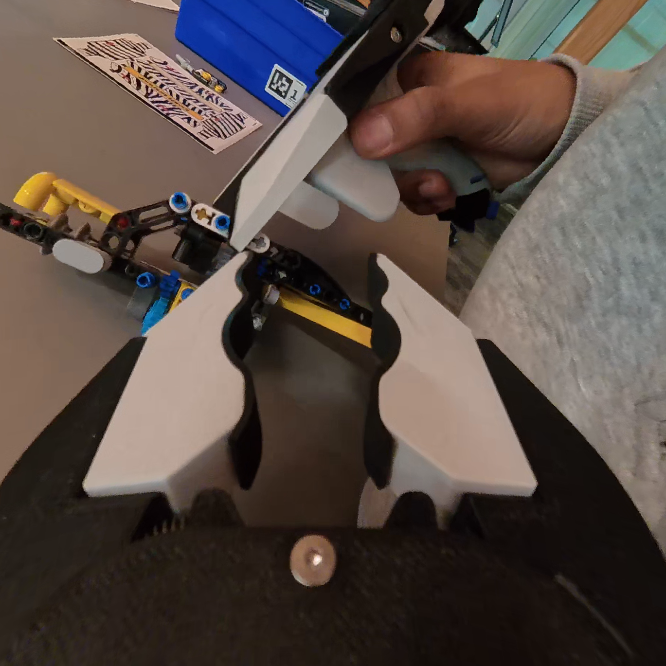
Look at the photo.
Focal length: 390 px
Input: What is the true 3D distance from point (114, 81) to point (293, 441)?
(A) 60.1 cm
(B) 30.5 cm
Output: B
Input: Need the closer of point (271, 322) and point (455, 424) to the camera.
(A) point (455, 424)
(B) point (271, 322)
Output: A
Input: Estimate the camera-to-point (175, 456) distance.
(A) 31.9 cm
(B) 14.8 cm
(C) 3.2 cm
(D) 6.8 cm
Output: D
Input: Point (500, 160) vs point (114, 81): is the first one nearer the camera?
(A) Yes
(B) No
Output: A
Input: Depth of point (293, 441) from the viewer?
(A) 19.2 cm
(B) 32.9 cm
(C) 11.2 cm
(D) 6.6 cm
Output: A
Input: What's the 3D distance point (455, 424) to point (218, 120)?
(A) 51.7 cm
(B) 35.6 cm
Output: B
